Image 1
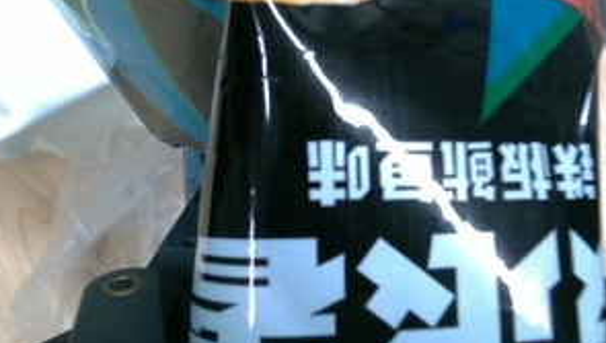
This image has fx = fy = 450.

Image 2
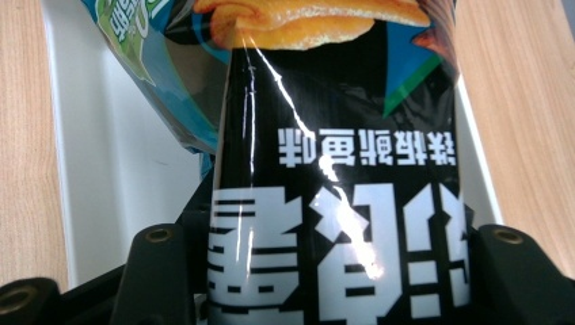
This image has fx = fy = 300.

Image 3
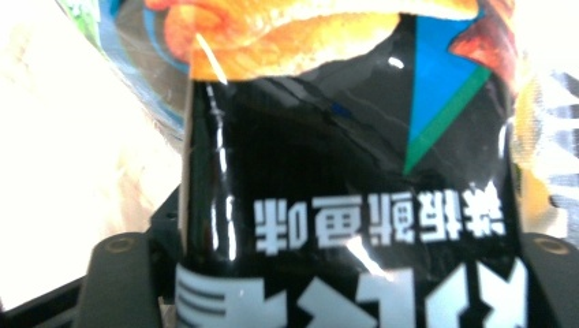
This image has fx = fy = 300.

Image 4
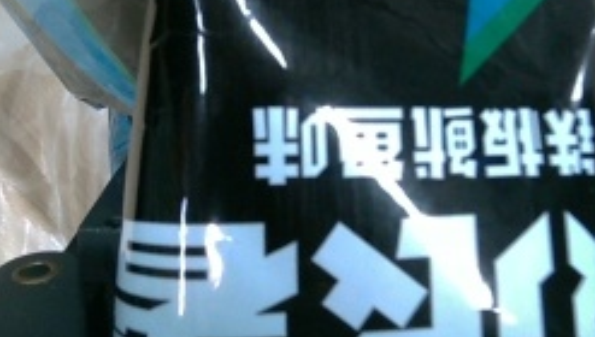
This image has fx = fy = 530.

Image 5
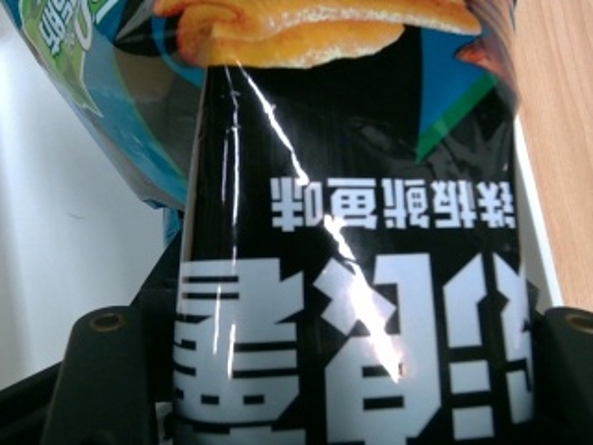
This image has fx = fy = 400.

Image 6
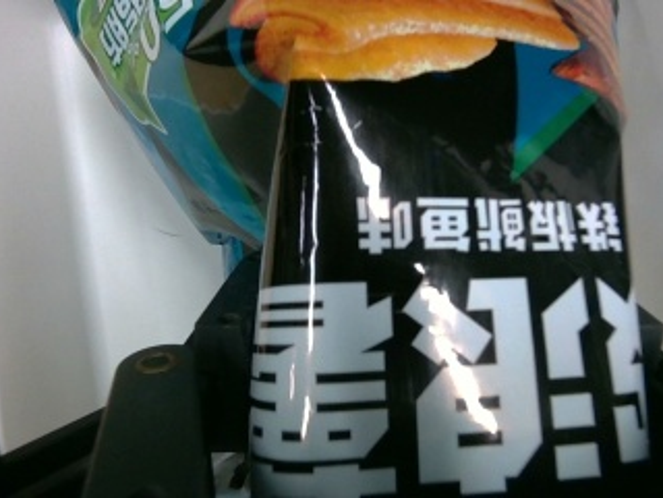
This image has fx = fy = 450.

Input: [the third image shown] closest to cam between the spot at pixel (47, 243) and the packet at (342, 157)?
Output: the packet at (342, 157)
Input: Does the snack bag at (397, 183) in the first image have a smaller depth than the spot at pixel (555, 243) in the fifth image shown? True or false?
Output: true
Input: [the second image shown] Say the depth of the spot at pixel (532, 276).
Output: roughly 5.9 cm
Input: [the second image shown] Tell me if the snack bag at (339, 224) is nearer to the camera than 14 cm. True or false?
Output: true
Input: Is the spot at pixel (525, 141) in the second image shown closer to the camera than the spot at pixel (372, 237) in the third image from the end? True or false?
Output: false
